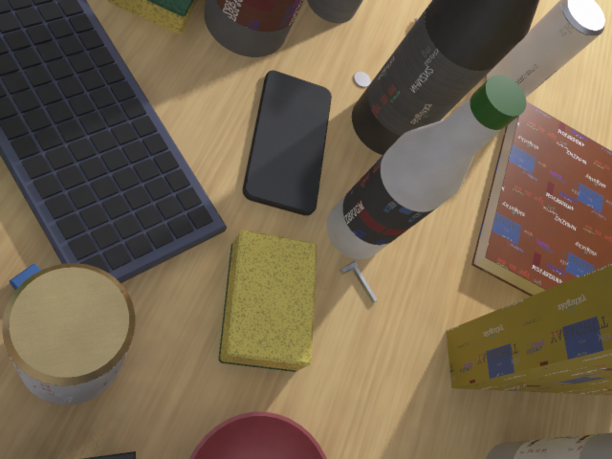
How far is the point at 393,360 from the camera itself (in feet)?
1.77

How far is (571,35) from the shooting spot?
23.66 inches

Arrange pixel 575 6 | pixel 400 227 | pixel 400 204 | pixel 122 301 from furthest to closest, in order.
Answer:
pixel 575 6
pixel 400 227
pixel 400 204
pixel 122 301

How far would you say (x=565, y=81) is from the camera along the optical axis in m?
0.76

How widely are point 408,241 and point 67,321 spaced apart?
0.34 m

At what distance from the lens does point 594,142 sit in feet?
2.30

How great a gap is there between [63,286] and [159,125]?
0.21 meters

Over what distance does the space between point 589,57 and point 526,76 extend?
0.20 meters

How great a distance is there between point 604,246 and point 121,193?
497 mm

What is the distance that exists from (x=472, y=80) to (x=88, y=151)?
326 mm

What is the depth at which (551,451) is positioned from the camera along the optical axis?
18.23 inches

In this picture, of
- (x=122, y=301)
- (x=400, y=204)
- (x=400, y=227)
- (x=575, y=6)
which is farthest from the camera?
(x=575, y=6)

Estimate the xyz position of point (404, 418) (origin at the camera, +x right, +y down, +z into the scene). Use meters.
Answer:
(0.085, 0.164, 0.522)

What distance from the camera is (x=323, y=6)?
2.123 feet

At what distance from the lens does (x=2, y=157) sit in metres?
0.48

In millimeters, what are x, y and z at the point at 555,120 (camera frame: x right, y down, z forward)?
(286, -126, 693)

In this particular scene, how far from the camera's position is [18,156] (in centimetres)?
47.5

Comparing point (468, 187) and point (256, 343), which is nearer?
point (256, 343)

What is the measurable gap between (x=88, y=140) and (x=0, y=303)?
148 millimetres

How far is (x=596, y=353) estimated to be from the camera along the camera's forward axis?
39.8cm

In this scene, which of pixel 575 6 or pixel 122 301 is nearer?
pixel 122 301

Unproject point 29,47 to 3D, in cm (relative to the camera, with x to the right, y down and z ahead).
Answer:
(-23.7, -15.6, 51.6)
